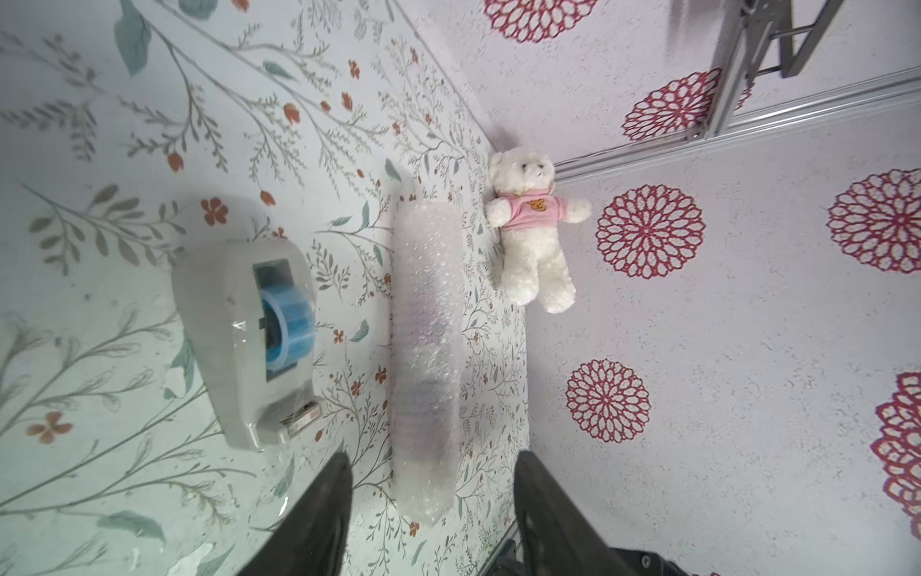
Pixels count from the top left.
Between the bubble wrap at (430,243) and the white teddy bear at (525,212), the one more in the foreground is the bubble wrap.
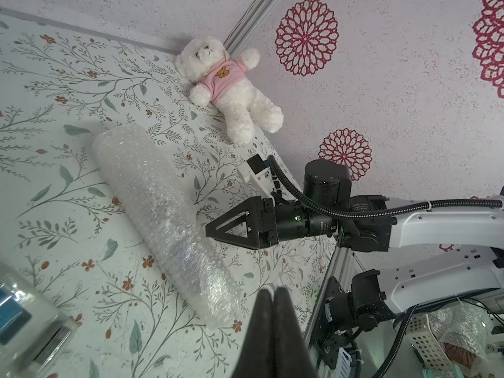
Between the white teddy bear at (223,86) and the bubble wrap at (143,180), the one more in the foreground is the bubble wrap.
